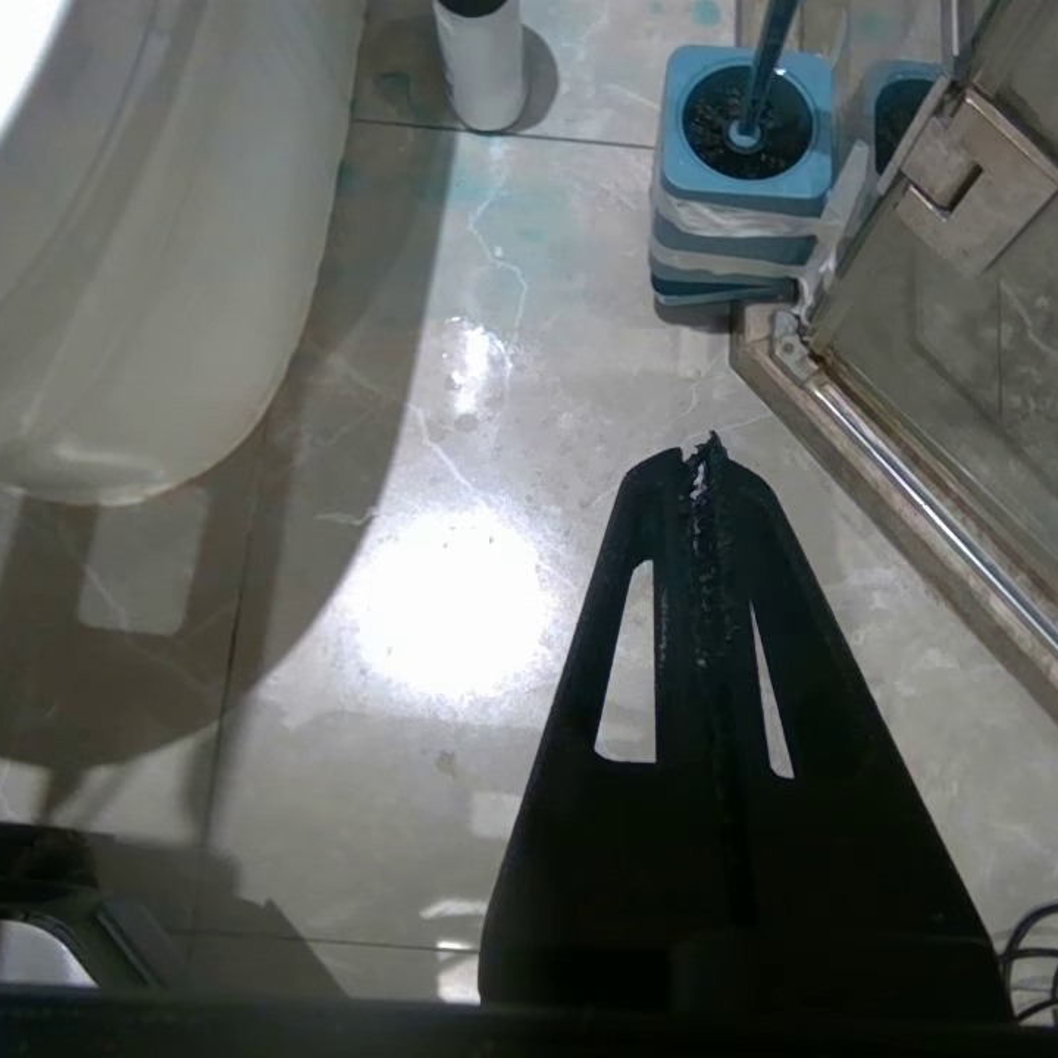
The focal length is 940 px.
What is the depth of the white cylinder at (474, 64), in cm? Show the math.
Physical span ≈ 5.5 cm
Opposite edges: (445, 66), (522, 61)
Apparent span = √((522 - 445)² + (66 - 61)²) = 77 px
Depth = focal length × physical span / apparent span = 940 × 5.5 / 77 = 67.1 cm
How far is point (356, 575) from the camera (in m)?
0.640
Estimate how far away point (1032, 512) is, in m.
0.529
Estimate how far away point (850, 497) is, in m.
0.614
